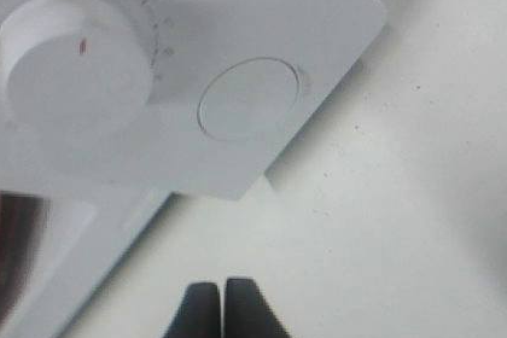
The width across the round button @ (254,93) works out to 3.4 centimetres.
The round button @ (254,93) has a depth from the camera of 18.9 centimetres.
